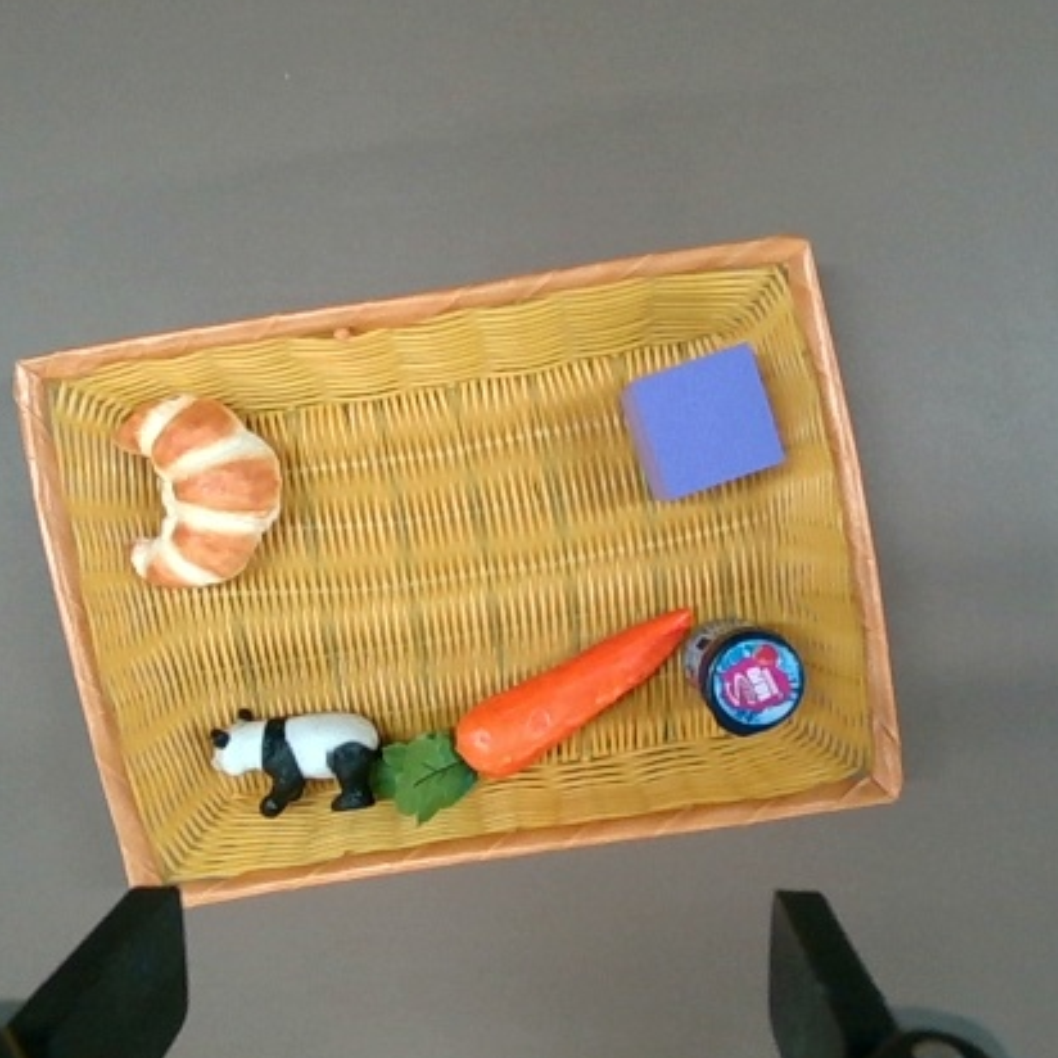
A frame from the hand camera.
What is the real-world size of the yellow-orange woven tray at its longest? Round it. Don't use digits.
sixteen inches
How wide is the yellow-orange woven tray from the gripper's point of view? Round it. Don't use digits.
eleven inches
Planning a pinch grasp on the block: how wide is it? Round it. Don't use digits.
three inches
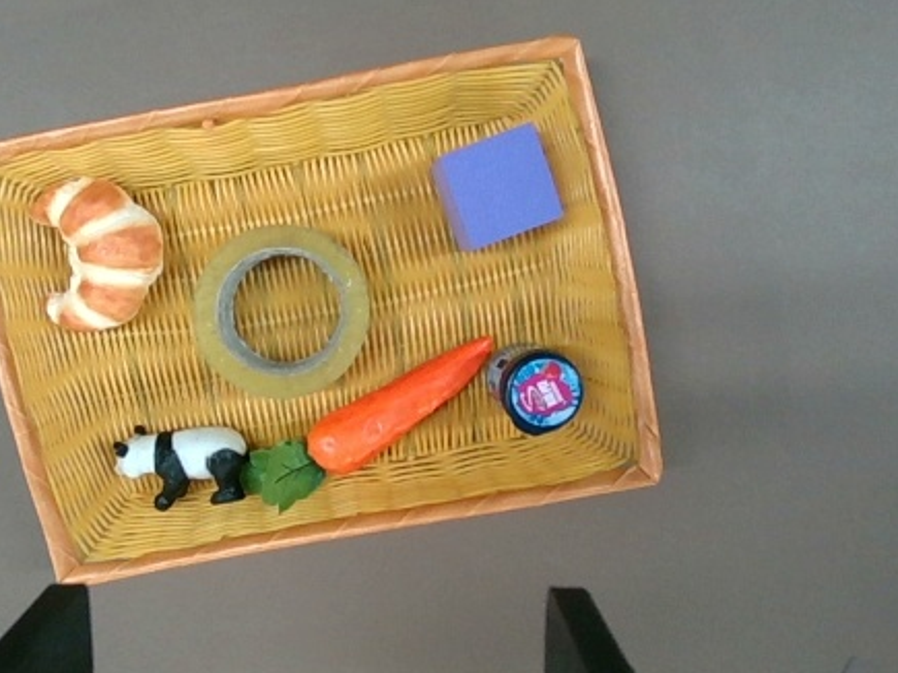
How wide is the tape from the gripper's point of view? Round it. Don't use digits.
four inches
